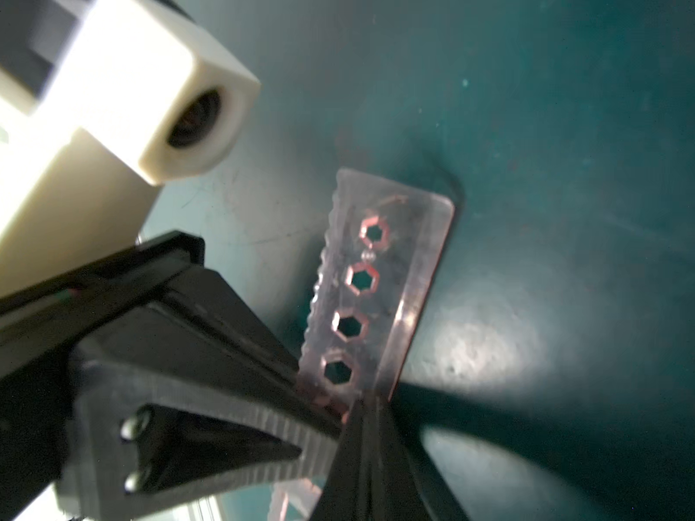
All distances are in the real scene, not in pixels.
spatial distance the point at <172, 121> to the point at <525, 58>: 3.3 inches
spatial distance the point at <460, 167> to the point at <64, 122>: 3.8 inches
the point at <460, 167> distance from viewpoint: 3.3 inches
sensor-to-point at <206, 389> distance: 3.1 inches
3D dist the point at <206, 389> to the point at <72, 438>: 1.4 inches
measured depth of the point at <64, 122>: 2.6 inches
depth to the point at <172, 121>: 2.5 inches
